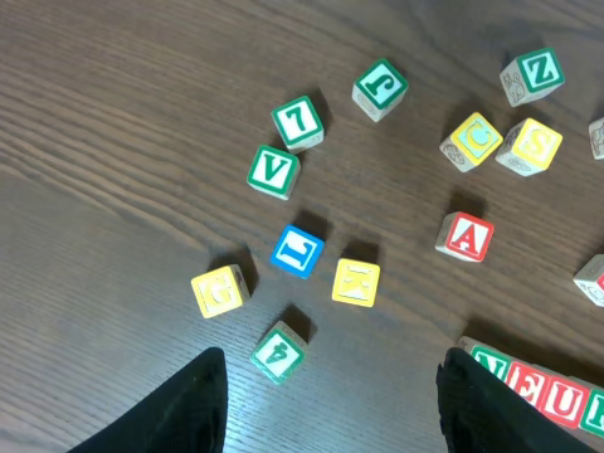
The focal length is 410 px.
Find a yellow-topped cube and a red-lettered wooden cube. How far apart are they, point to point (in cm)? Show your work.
Yellow-topped cube: at (473, 140), depth: about 29.8 cm
Red-lettered wooden cube: at (466, 233), depth: about 29.5 cm
Offset in the image plane: about 6.8 cm
Depth offset = 29.8 - 29.5 = 0.3 cm
Total distance = sqrt(offset in the image plane^2 + depth offset^2) = sqrt(6.8^2 + 0.3^2) = 6.8 cm
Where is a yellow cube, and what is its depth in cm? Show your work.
Location: (354, 285)
Edge pixels: (351, 304), (360, 262)
Apparent size = sqrt((360 - 351)^2 + (304 - 262)^2) = 43 px
True size: about 3.1 cm
Distance from the camera = focal length * true size / apparent size = 410 * 3.1 / 43 = 29.6 cm
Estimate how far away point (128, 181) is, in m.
0.33
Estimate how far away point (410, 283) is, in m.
0.32
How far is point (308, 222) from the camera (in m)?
0.33
